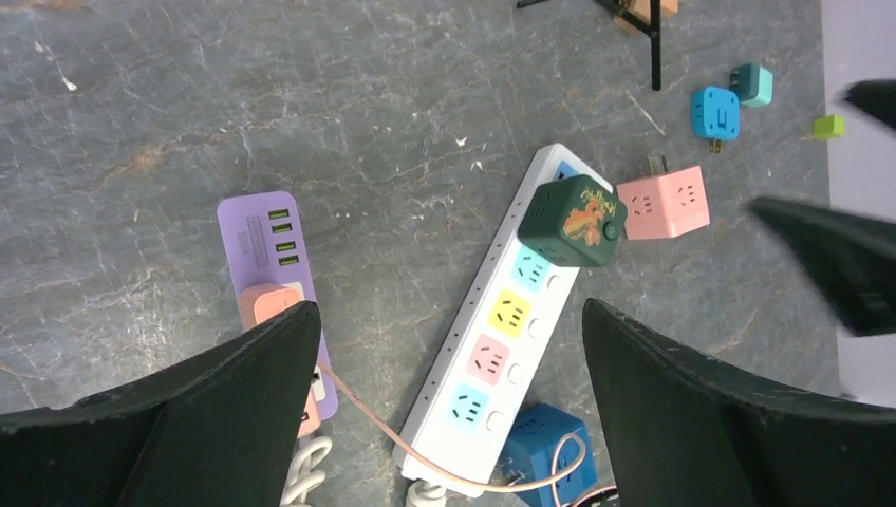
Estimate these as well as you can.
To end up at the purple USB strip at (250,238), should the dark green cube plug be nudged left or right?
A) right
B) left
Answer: B
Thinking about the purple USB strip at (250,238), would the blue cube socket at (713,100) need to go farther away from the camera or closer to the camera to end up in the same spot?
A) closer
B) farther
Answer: A
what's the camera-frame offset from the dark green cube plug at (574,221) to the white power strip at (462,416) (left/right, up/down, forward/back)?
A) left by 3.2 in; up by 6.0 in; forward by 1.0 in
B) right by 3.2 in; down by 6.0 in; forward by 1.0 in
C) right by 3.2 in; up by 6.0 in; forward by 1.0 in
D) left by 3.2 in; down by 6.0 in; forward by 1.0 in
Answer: D
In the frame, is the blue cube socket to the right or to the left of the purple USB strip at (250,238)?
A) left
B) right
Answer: B
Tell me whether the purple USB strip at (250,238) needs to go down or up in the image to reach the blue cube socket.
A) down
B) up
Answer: B
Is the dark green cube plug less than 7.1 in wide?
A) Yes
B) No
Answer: A
